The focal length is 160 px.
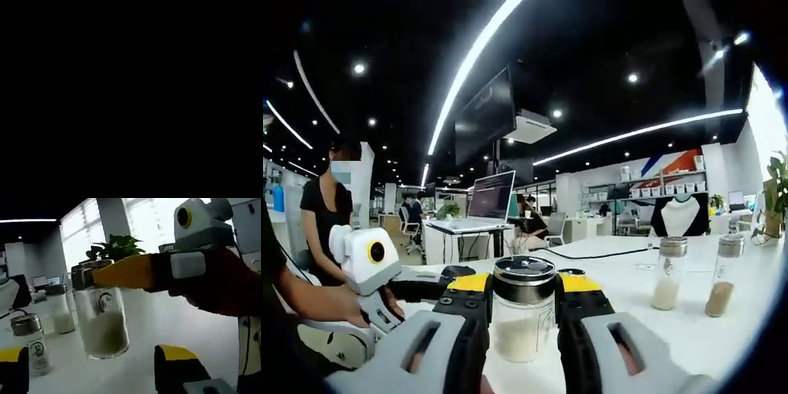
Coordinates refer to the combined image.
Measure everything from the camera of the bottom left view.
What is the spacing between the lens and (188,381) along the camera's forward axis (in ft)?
0.26

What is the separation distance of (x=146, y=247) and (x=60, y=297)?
2.46 meters

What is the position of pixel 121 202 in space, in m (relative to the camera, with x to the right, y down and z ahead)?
(-0.091, -1.683, 2.597)

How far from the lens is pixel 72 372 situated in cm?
19.7

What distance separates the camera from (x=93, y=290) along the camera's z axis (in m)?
0.13

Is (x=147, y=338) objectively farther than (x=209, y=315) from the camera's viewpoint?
No

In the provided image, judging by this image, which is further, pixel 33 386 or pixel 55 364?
pixel 55 364

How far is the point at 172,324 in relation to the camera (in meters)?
0.32

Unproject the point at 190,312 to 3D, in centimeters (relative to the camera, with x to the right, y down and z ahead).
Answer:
(14.3, 4.0, 36.0)

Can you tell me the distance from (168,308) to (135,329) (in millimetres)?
137

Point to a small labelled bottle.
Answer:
(33,345)

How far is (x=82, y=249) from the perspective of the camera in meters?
3.61

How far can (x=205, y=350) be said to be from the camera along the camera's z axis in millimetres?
197

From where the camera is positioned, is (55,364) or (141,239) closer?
(55,364)

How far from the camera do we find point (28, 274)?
4346mm

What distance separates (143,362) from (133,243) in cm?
90.6

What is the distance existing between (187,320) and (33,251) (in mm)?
5627

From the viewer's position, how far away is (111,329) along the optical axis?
132 millimetres
